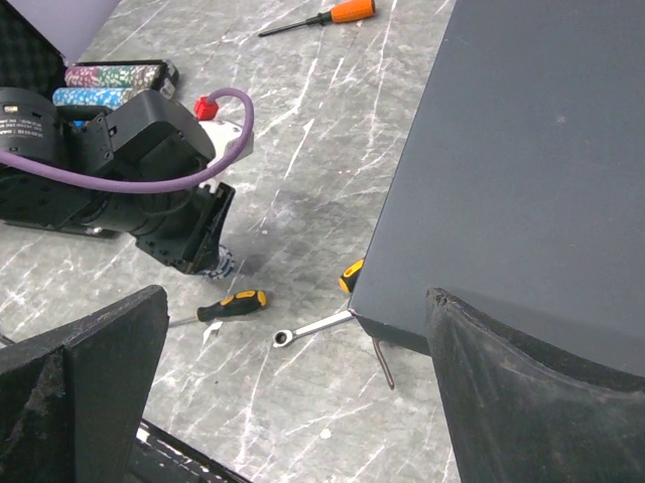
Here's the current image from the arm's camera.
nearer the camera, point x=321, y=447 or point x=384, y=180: point x=321, y=447
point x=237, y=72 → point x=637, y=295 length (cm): 64.4
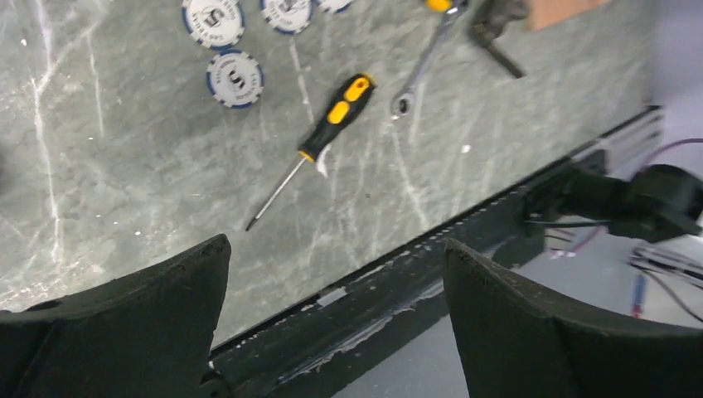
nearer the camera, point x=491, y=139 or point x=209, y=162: point x=209, y=162
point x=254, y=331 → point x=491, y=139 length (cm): 32.6
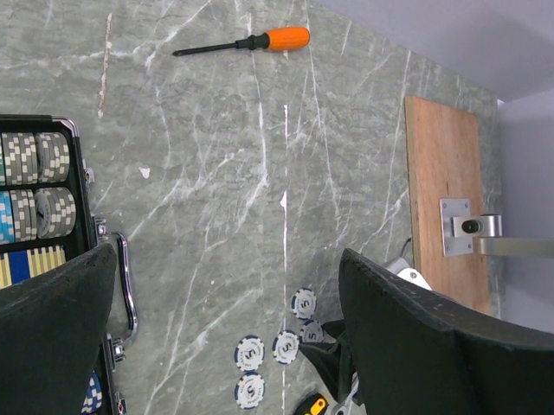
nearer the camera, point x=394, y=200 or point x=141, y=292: point x=141, y=292
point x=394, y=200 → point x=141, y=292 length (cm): 41.7
